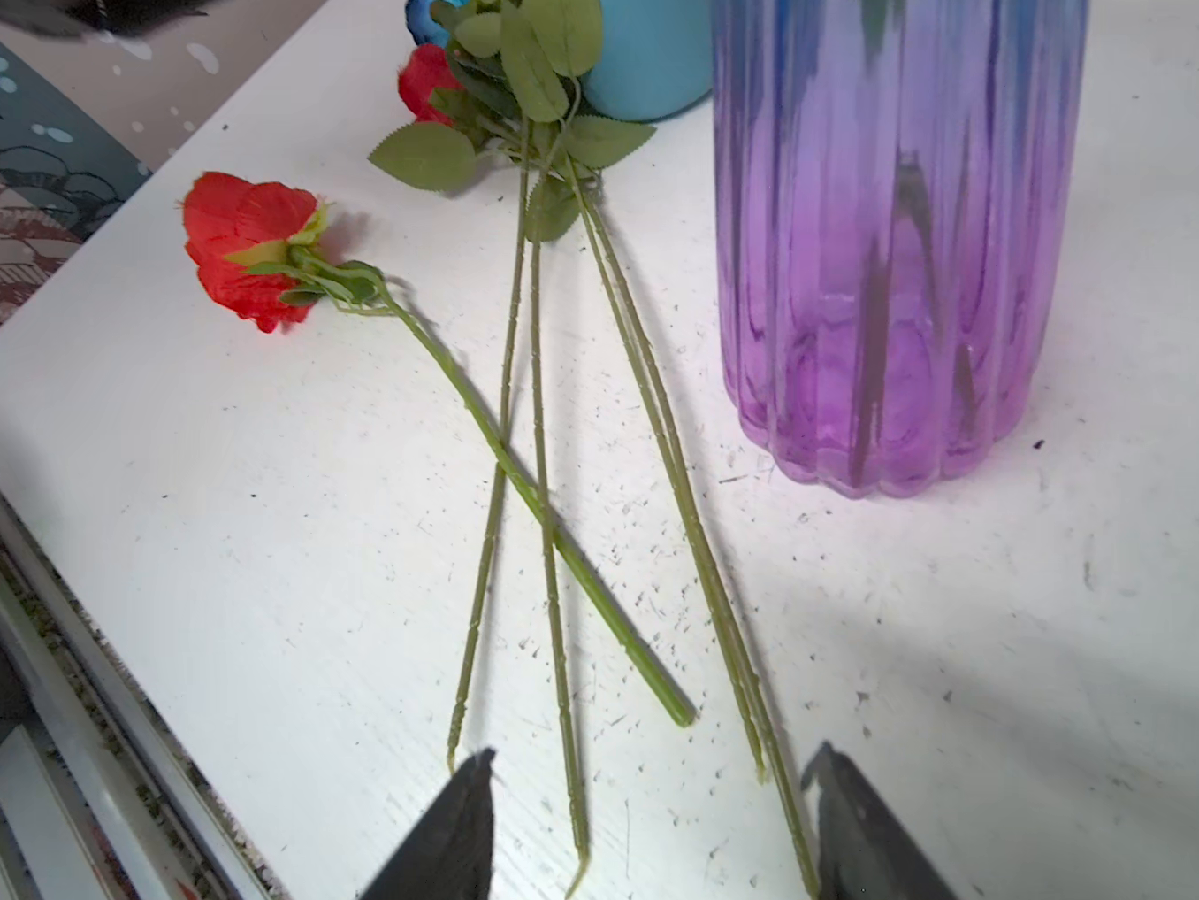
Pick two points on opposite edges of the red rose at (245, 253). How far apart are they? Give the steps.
Real size ≈ 7.2 cm
Opposite edges: (234, 311), (259, 184)
Apparent size = sqrt((259 - 234)^2 + (311 - 184)^2) = 129 px
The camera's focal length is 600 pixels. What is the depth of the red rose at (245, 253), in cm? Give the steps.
Depth = focal length * real size / apparent size = 600 * 7.2 / 129 = 33.5 cm
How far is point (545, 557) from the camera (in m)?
0.24
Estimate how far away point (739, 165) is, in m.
0.14
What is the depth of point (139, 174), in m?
0.58
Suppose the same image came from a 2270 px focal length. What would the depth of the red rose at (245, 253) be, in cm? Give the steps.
Depth = focal length * real size / apparent size = 2270 * 7.2 / 129 = 126.7 cm
